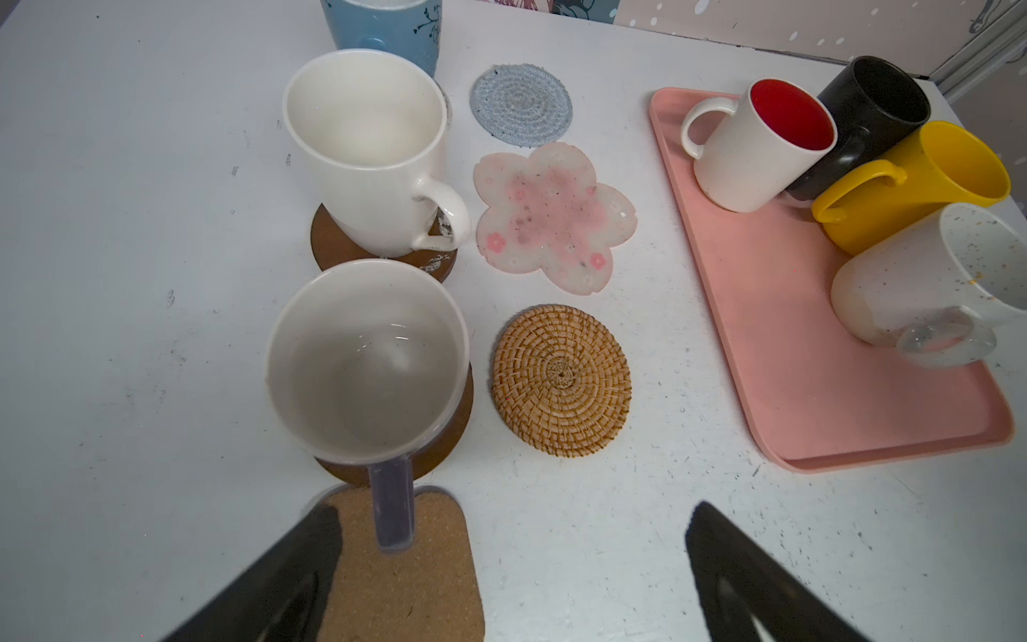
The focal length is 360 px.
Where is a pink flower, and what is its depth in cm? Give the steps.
Position in the image: (555, 217)
Edges: (478, 189), (629, 237)
Size in pixels = sqrt((629 - 478)**2 + (237 - 189)**2) = 158 px
Physical size ~ 14.4 cm
Distance from the camera = focal length * physical size / size in pixels = 360 * 14.4 / 158 = 32.8 cm
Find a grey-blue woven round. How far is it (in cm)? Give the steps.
Position in the image: (522, 106)
Edges: (469, 105), (572, 105)
Size in pixels = 572 - 469 = 103 px
Physical size ~ 10.8 cm
Distance from the camera = focal length * physical size / size in pixels = 360 * 10.8 / 103 = 37.7 cm
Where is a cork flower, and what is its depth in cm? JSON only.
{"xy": [400, 583], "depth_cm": 20.4}
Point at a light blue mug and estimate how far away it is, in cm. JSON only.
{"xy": [383, 27], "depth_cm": 23.4}
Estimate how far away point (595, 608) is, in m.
0.222
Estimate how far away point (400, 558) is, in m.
0.209
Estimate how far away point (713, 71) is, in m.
0.461
